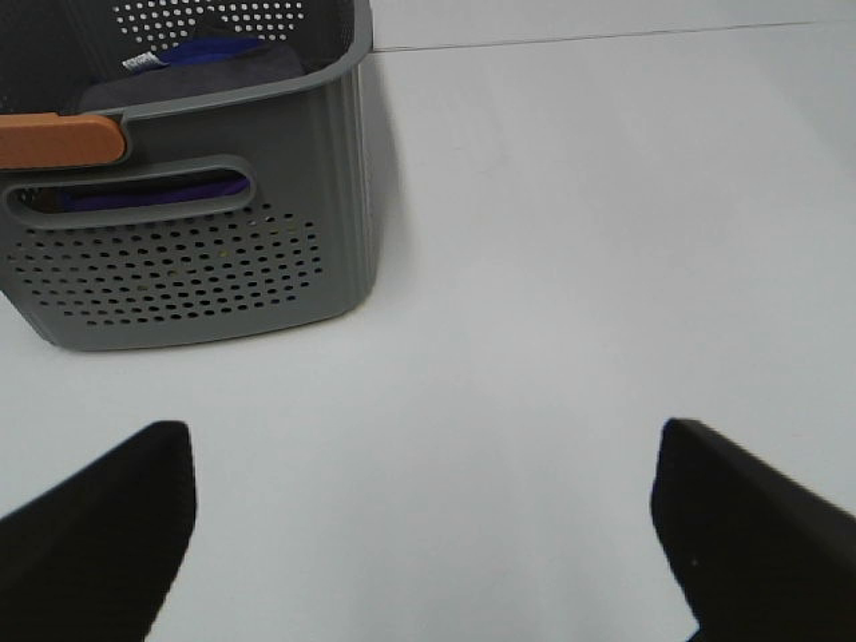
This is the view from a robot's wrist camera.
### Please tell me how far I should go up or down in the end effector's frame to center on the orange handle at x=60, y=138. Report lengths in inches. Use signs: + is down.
-1.3

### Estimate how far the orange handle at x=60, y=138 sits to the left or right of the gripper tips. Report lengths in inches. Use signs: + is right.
-6.0

